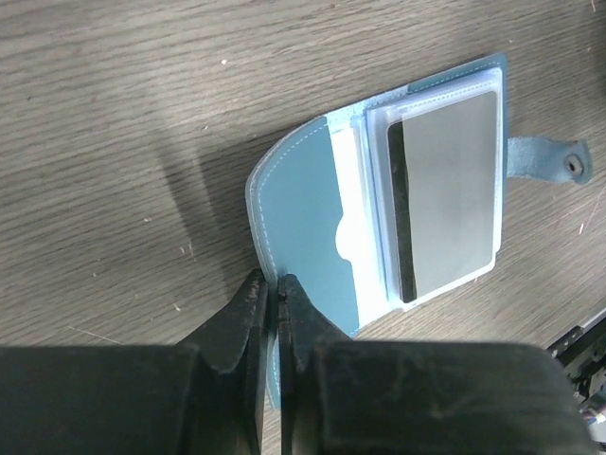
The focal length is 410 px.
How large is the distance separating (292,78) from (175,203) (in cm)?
5.9

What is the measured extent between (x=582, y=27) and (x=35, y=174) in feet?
0.875

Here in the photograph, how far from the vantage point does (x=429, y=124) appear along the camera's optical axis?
16.2 centimetres

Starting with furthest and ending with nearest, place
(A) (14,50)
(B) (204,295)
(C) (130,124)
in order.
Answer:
(B) (204,295)
(C) (130,124)
(A) (14,50)

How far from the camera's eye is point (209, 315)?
0.153 m

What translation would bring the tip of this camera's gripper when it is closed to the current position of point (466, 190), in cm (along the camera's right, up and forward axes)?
(8.3, 3.5, 3.4)

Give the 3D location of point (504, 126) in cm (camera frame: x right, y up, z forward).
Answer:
(8.7, 4.4, 18.3)

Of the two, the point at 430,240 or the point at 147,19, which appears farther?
the point at 430,240

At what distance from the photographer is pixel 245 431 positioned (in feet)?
0.242

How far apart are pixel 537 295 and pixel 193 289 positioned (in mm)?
252

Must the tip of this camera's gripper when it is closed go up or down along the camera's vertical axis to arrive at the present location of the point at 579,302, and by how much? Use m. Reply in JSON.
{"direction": "down", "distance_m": 0.041}

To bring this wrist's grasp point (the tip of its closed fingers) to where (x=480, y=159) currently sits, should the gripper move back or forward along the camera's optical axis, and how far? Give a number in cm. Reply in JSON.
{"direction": "forward", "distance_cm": 3.2}

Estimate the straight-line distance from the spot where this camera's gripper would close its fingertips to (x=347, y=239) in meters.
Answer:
0.037

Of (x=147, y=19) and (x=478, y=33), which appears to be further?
(x=478, y=33)

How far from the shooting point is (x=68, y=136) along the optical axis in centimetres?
11.1

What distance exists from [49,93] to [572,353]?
40.1cm

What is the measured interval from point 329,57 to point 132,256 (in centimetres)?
9.8

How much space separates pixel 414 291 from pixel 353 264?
0.037 m

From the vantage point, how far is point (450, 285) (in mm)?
200

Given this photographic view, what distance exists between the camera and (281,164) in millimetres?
140

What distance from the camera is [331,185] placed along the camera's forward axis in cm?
15.6

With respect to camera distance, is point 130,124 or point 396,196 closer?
point 130,124

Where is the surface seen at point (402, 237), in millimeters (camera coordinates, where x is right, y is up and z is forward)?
(42, -4, 175)

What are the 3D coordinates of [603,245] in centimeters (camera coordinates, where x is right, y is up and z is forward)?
(23.0, -1.4, 32.6)

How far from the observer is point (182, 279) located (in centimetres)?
14.3

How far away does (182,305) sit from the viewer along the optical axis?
14.6 centimetres

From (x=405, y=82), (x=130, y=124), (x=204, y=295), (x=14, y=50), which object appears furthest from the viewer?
(x=405, y=82)
